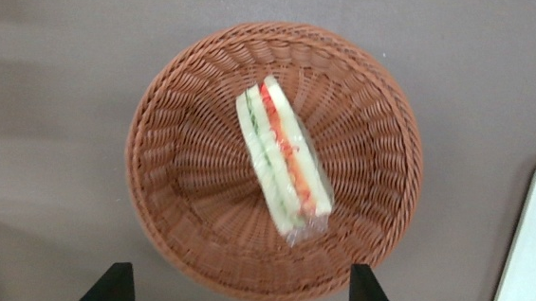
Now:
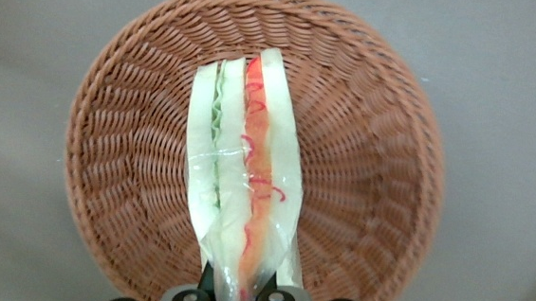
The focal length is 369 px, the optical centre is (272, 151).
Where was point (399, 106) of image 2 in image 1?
[371, 83]
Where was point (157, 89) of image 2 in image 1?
[182, 122]
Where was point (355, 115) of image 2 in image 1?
[339, 97]
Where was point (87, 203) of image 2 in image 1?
[156, 224]
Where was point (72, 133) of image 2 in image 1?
[131, 174]
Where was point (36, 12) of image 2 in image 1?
[68, 90]
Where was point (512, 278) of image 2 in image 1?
[493, 184]
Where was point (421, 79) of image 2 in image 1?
[381, 55]
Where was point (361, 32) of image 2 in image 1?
[327, 38]
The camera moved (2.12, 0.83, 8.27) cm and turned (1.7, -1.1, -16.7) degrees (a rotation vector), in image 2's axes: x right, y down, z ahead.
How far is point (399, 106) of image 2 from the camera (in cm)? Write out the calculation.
In image 1: (371, 83)
Lens distortion: small
With the camera's turn undone = (371, 83) rotated by (-1.7, 1.1, 16.7) degrees = (392, 126)
Shift in y = 126 - 106 = 20 px
Pixels from centre = 126 - 151 = -25 px
Depth = (focal length * move down - pixels from centre * move ahead) / shift = (369 * 0.83 - (-25) * 8.27) / 20 = (306.27 - (-206.75)) / 20 = 513.02 / 20 = 25.7 cm
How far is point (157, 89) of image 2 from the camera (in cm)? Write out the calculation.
In image 1: (182, 122)
Lens distortion: small
With the camera's turn undone = (182, 122) rotated by (-1.7, 1.1, 16.7) degrees = (200, 110)
Shift in x = 200 - 157 = 43 px
Pixels from centre = 200 - 272 = -72 px
Depth = (focal length * move right - pixels from centre * move ahead) / shift = (369 * 2.12 - (-72) * 8.27) / 43 = (782.28 - (-595.44)) / 43 = 1377.72 / 43 = 32.0 cm
